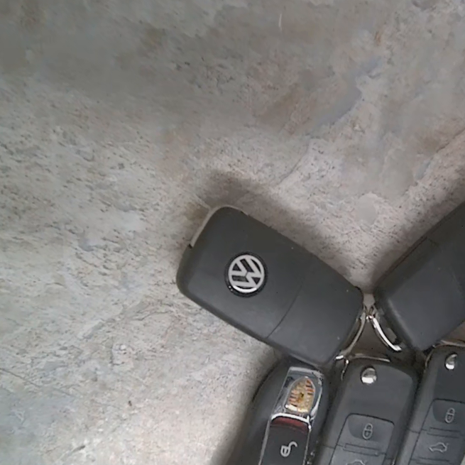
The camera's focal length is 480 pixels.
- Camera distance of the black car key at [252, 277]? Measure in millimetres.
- Maybe 153 millimetres.
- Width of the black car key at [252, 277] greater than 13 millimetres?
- Yep
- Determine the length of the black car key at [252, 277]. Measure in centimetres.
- around 6.2 centimetres
